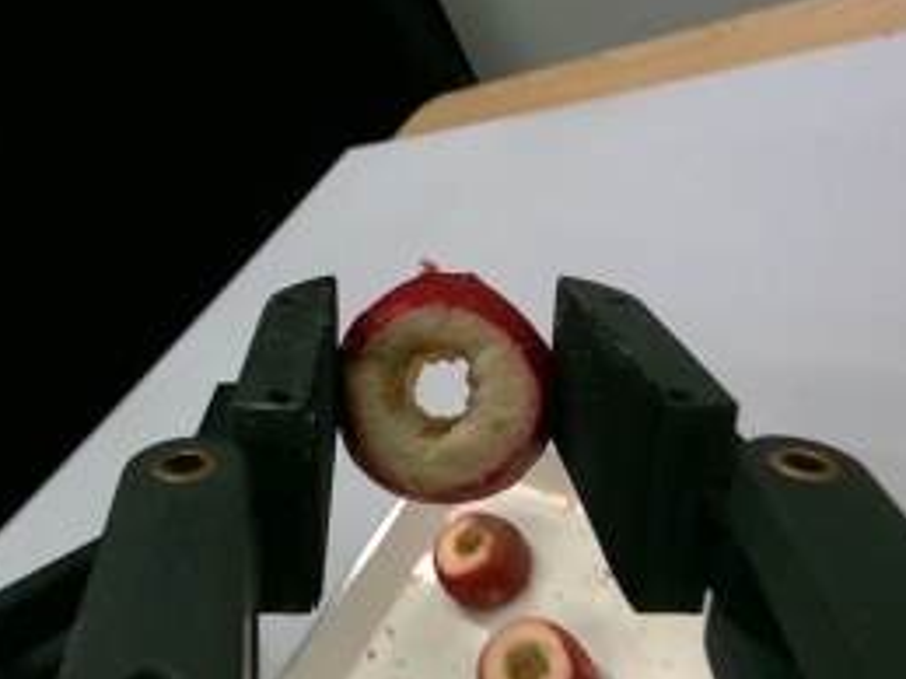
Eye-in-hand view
in the photo, does the tray at (390, 652) have to go down or up to get to the fruit slice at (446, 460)?
=> up
In comparison to the tray at (390, 652), how is the fruit slice placed relative to the camera: farther or closer?
=> closer
With the gripper fingers opening to 2 inches, is the fruit slice narrow enough to fit between them?
=> yes
